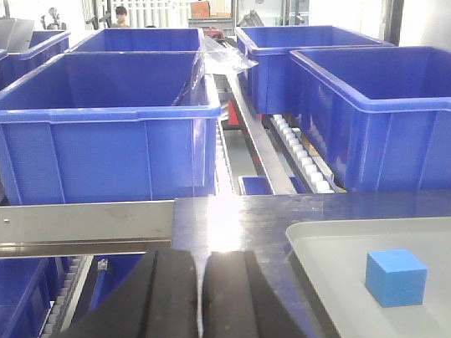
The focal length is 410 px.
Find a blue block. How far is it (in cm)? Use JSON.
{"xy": [396, 275], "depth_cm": 34.2}
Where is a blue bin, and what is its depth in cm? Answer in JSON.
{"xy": [119, 130], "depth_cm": 58.5}
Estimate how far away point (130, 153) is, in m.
0.605
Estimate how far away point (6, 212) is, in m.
0.633
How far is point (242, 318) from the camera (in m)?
0.085
